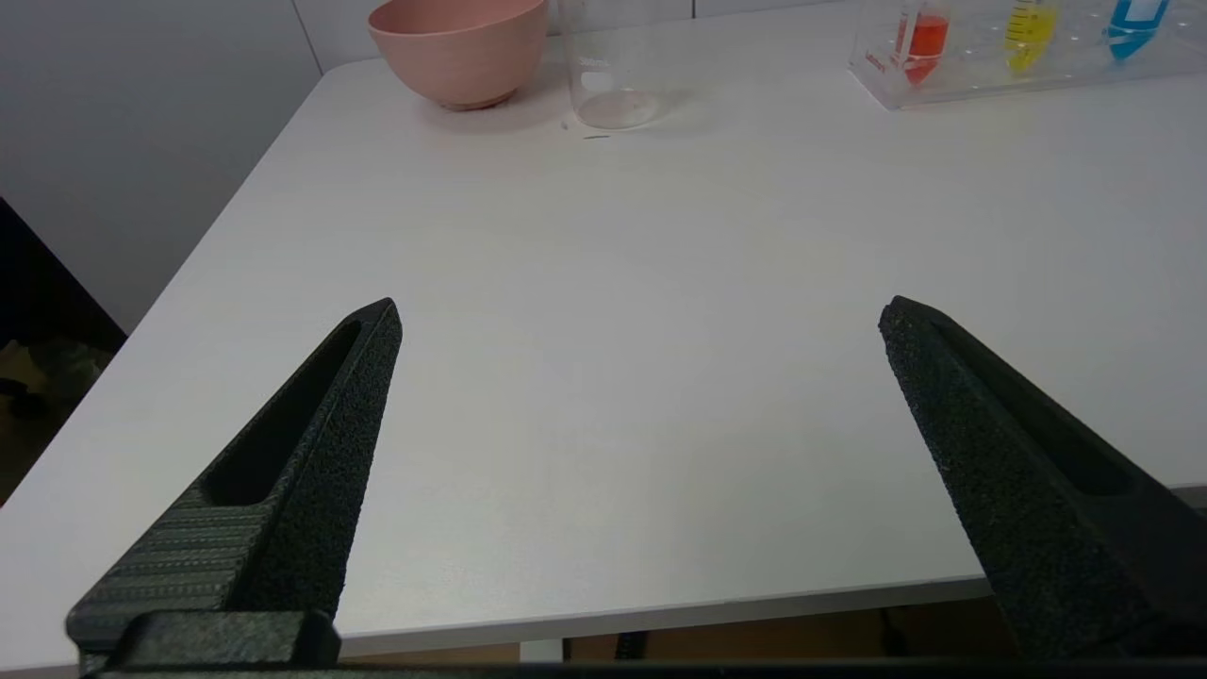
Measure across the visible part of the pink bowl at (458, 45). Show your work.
Physical span ≈ 12.3 cm
Edges: (382, 55), (540, 55)
Span in pixels = 540 - 382 = 158 px
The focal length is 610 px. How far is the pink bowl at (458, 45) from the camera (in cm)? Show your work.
Depth = focal length * physical span / span in pixels = 610 * 12.3 / 158 = 47.5 cm
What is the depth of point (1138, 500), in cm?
7.0
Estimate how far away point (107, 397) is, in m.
0.316
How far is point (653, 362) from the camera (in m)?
0.291
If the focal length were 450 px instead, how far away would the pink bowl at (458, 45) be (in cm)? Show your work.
Depth = focal length * physical span / span in pixels = 450 * 12.3 / 158 = 35.0 cm
